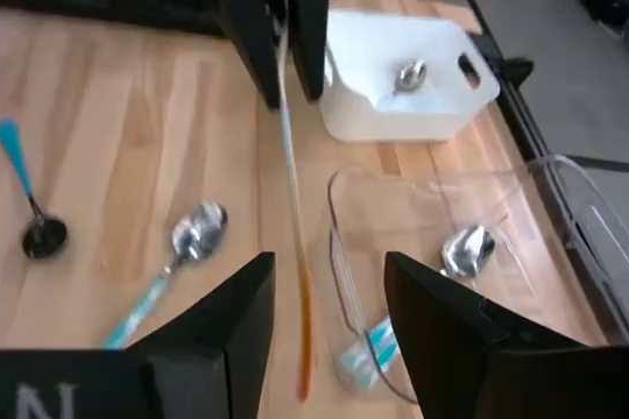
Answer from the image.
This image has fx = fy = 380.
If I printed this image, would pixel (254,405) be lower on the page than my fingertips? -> Yes.
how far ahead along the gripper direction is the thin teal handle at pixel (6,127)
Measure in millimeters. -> Roughly 270mm.
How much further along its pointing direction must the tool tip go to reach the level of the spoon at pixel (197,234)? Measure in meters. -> 0.206m in the pointing direction.
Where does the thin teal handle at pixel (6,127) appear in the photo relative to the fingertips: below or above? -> In the photo, the thin teal handle at pixel (6,127) is above the fingertips.
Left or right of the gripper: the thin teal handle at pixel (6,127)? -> Left, no doubt.
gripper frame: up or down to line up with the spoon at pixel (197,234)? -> Shift down.
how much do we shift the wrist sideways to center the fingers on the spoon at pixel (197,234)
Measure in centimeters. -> Approximately 10.4cm left.
